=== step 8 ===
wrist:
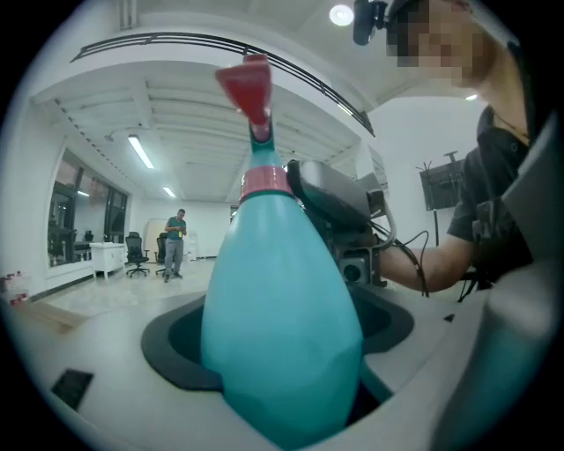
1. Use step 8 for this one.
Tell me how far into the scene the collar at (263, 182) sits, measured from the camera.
about 7 cm
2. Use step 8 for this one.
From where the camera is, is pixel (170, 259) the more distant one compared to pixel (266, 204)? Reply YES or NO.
YES
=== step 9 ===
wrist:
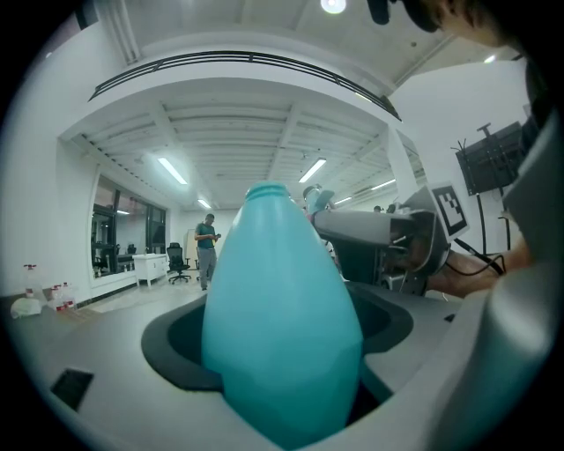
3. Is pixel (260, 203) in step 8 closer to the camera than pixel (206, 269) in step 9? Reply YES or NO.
YES
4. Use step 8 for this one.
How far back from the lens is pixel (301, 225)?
about 6 cm
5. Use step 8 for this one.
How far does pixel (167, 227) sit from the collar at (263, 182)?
about 303 cm
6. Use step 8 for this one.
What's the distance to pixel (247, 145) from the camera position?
about 194 cm
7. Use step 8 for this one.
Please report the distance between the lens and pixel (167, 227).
about 212 cm
